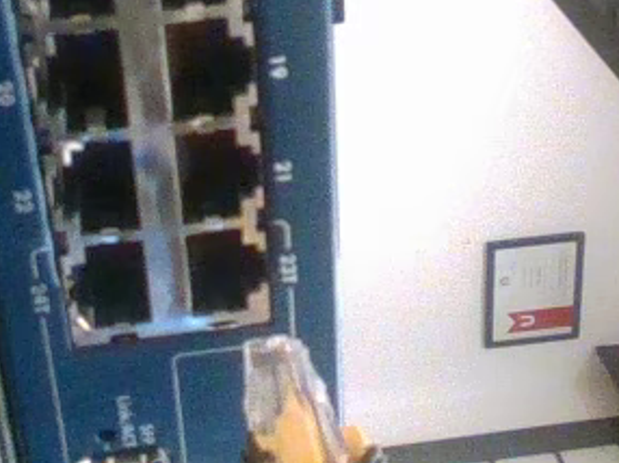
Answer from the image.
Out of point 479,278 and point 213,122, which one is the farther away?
point 479,278
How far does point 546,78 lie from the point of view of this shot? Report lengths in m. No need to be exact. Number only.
4.0
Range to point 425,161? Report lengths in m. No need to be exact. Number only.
4.0
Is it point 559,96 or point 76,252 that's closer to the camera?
point 76,252
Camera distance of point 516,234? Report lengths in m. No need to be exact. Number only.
4.3
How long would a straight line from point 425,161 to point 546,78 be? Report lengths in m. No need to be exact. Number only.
0.4
